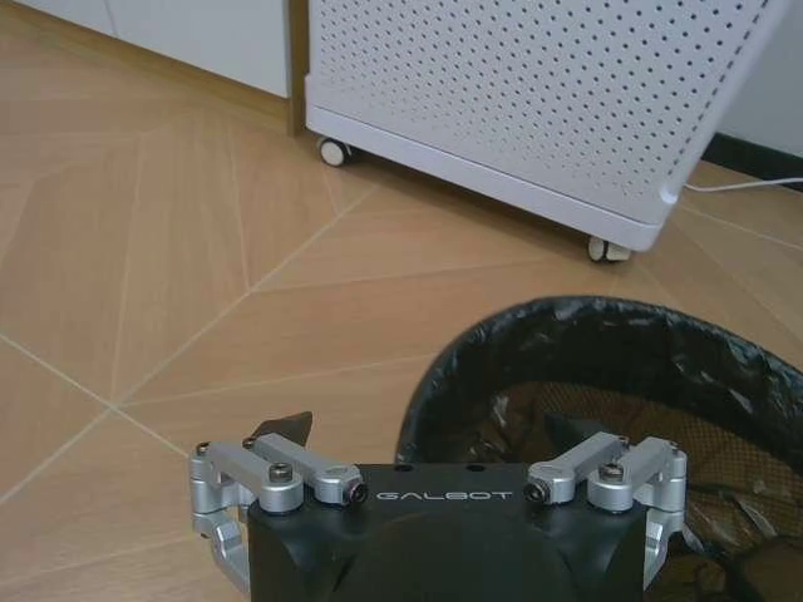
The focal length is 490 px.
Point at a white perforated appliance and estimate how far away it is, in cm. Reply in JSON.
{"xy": [570, 109], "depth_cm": 60.1}
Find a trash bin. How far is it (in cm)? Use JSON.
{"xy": [636, 369], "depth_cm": 29.3}
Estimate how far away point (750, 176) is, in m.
0.986
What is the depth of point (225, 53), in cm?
83.2
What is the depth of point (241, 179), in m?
0.780
